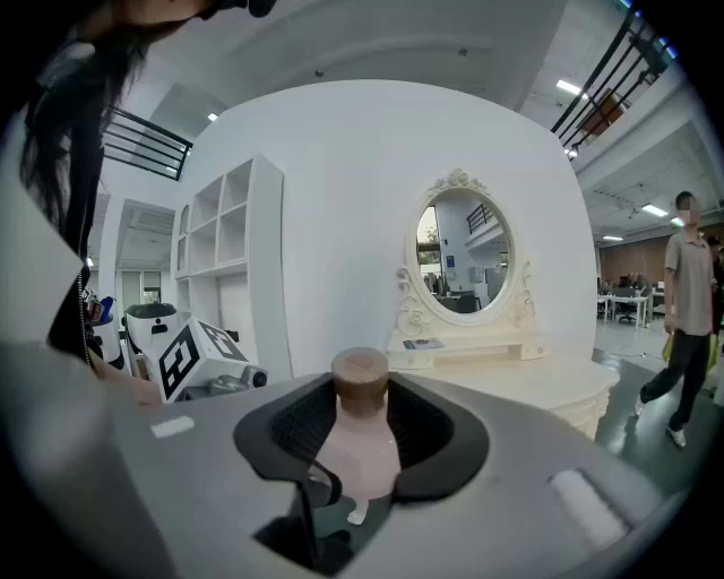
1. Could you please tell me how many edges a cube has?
A cube has 12 edges.
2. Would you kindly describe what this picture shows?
A black gripper holds a pinkish bottle with a brown cap in front of a cream dressing table, with white shelves to the left and a person walking on the right.
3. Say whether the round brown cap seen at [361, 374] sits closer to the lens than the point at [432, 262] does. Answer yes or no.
Yes
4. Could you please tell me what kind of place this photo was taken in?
Indoors, in a large office-like space
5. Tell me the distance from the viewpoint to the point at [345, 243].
Approx. 85.7 cm
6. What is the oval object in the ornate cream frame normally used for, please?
It is a mirror, normally used for looking at one's reflection.
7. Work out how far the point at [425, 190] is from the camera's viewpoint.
Approx. 68.8 cm
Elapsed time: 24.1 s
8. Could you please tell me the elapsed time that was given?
The elapsed time given is 24.1 seconds.
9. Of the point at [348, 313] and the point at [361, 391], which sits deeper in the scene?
The point at [348, 313]
